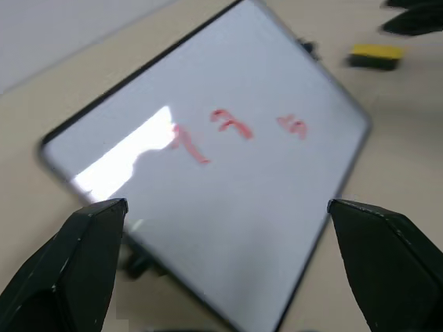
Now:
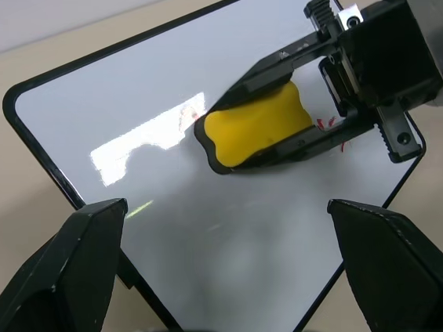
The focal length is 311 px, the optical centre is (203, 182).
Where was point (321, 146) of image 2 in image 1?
moved
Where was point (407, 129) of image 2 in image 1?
moved
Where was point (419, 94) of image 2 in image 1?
moved
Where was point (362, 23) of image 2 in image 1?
moved
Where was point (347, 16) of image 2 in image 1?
moved
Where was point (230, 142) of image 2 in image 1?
moved
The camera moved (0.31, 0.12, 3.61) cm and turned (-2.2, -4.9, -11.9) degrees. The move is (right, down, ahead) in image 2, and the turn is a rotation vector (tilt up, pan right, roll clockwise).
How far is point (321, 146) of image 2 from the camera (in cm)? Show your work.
Match in image 1: it moved, so can't triangulate
Estimated depth ≈ 16.4 cm
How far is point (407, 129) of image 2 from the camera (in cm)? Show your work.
Match in image 1: it moved, so can't triangulate
Estimated depth ≈ 14.8 cm
